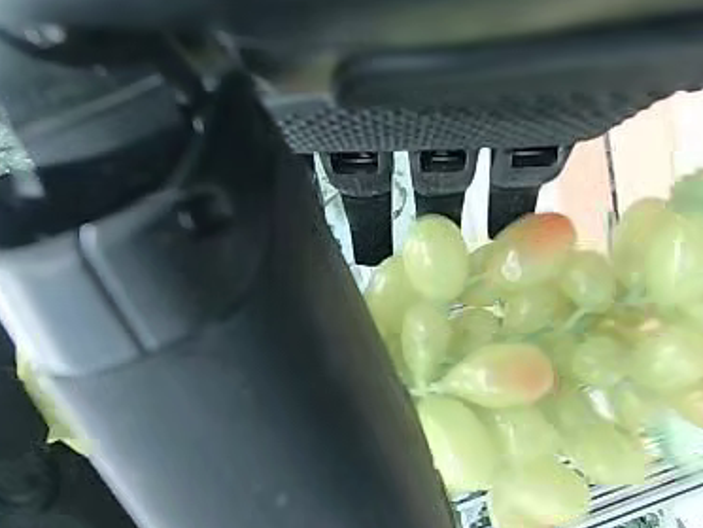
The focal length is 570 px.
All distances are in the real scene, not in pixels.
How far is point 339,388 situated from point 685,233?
0.12 meters

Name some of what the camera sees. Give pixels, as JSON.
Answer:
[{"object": "grapes", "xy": [562, 360]}]

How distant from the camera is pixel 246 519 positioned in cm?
6.7

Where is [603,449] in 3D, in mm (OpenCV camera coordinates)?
(65, 48, 141)

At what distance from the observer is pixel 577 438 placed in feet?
0.47

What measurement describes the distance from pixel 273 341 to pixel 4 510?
13.8 cm

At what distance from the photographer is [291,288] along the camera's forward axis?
0.209 feet

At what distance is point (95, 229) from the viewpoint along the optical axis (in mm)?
54

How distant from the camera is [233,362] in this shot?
0.06 metres

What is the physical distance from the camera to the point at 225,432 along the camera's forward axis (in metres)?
0.06

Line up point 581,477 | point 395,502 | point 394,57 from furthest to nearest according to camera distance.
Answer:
point 581,477 > point 395,502 > point 394,57

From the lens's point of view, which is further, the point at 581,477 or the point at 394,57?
the point at 581,477

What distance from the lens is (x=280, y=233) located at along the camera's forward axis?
0.06 m

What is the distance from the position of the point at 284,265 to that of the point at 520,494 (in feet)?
0.35

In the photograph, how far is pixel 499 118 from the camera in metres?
0.07

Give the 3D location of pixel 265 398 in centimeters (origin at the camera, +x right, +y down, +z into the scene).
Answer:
(-1.0, 1.5, 6.3)

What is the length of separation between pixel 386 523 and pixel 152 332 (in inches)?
1.78

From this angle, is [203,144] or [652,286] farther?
[652,286]
